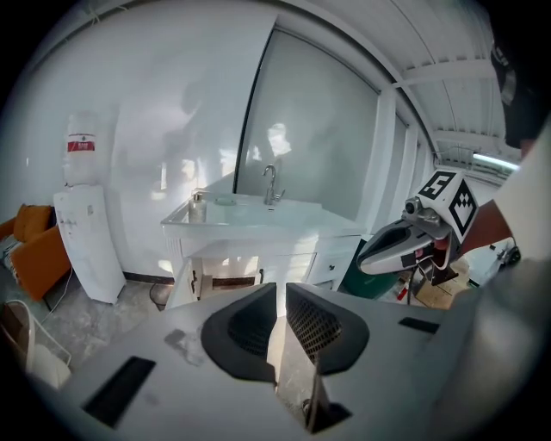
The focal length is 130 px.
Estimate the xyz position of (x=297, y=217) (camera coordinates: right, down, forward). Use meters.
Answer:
(0.118, -0.020, 0.774)

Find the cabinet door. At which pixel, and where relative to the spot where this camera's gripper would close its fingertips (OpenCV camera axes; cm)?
(182, 288), offset (-30.1, 15.6, 20.9)

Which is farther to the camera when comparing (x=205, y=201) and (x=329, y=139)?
(x=329, y=139)

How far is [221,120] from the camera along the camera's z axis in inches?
25.94

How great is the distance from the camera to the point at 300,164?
1.085 metres

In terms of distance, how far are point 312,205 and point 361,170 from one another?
2.909ft

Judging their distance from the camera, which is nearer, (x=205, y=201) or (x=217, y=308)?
(x=217, y=308)

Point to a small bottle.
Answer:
(196, 208)

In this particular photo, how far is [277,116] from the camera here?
0.886 metres

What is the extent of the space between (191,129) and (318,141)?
3.349 ft

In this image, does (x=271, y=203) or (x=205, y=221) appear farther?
(x=271, y=203)

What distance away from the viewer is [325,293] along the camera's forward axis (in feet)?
0.255

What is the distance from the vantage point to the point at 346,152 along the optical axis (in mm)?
1197

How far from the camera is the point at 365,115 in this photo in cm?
112.3

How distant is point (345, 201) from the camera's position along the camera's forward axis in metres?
1.404

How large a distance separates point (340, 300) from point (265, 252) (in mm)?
472

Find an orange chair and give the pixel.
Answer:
[30,242]

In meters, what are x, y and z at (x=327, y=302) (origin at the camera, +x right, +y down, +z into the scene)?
(0.029, 0.048, 0.065)

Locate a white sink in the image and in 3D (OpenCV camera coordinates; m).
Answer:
(250, 208), at (-0.163, -0.078, 0.777)

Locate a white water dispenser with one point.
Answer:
[87,242]

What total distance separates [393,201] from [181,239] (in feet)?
8.993

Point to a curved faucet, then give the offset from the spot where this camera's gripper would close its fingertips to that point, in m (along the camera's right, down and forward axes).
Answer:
(271, 183), offset (-0.050, -0.305, 0.755)

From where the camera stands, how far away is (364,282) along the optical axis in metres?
1.045
